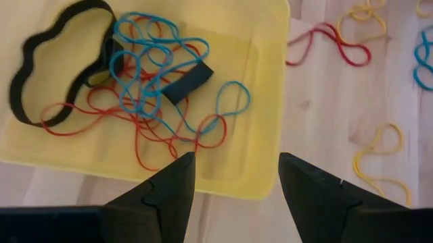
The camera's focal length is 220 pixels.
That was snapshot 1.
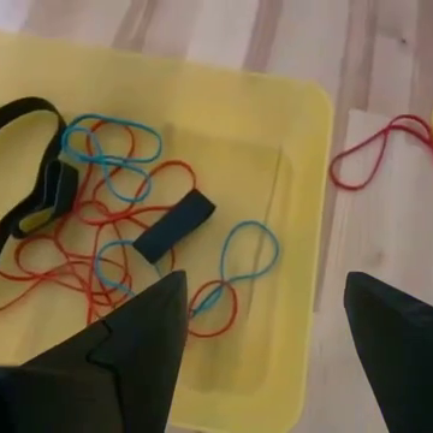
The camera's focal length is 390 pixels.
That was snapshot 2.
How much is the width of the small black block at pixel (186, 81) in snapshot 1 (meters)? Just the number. 0.018
